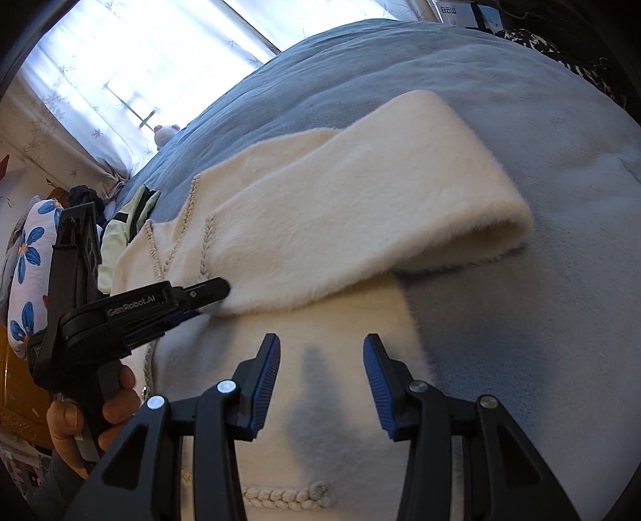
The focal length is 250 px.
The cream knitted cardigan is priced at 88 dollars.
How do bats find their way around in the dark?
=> Many bats use echolocation, making high-pitched sounds and listening for the echoes.
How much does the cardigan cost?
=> 88 dollars
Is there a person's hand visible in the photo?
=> Yes, at the lower left.
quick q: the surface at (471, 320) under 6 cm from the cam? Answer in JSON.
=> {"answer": false}
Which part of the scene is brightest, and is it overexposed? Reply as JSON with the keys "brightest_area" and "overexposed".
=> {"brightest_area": "curtained window", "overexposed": true}
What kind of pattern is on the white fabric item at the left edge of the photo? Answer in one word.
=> Floral
